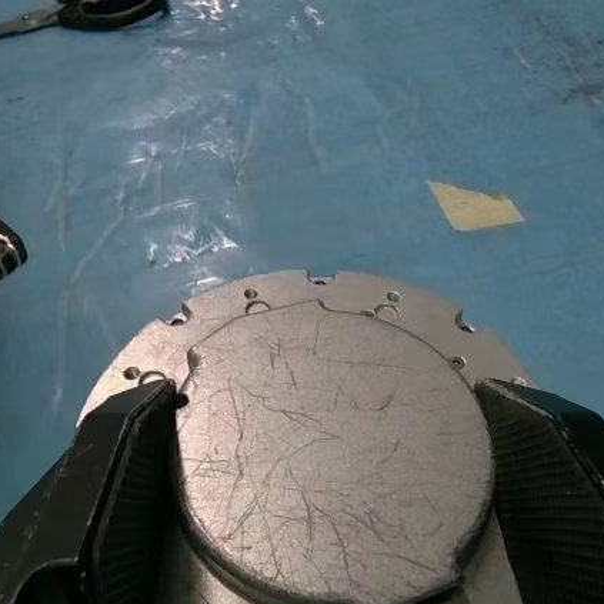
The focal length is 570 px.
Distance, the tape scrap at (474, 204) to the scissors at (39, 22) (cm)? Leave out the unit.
26.6
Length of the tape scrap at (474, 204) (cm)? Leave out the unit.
2.9
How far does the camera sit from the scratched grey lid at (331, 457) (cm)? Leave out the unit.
9.0
